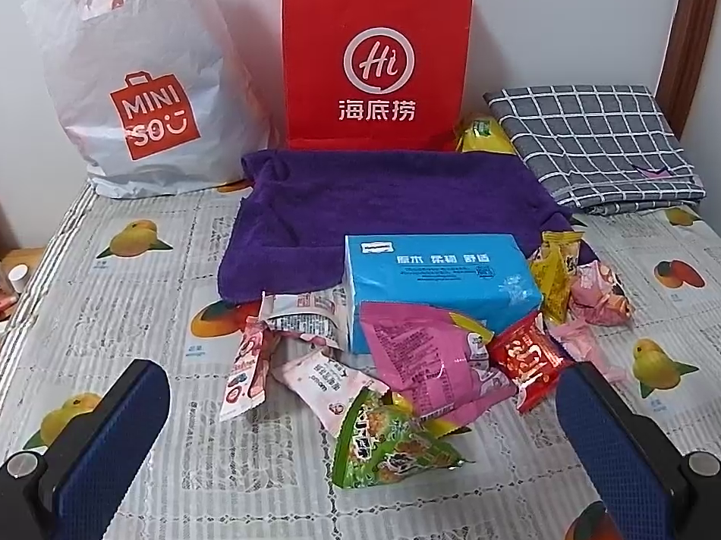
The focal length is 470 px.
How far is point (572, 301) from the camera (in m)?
0.403
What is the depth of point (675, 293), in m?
0.439
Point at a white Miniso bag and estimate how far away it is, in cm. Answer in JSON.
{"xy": [140, 92], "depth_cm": 46.8}
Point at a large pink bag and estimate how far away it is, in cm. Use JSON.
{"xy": [432, 365], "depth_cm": 30.7}
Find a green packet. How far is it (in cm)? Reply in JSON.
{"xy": [387, 441], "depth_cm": 25.7}
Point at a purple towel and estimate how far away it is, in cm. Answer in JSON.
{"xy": [387, 205], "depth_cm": 54.9}
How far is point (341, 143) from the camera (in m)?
0.592
